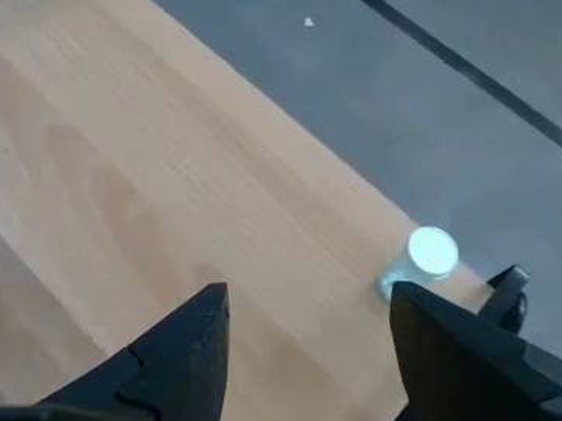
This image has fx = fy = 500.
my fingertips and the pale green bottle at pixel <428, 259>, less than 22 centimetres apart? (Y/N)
Y
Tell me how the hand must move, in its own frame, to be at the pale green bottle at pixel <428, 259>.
right by 6.8 centimetres, then down by 5.3 centimetres, then forward by 13.2 centimetres
